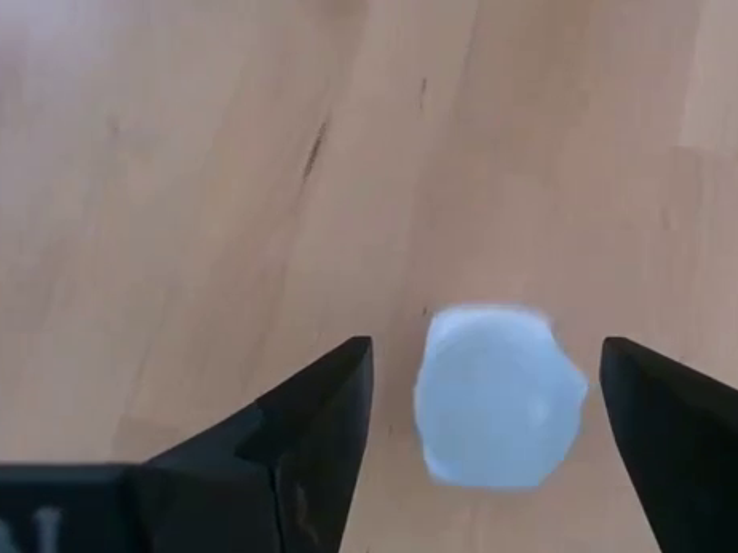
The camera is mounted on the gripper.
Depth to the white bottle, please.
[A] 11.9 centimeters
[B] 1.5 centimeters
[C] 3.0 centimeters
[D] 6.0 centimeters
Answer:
A
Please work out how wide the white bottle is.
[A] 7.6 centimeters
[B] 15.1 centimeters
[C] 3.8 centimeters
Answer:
C
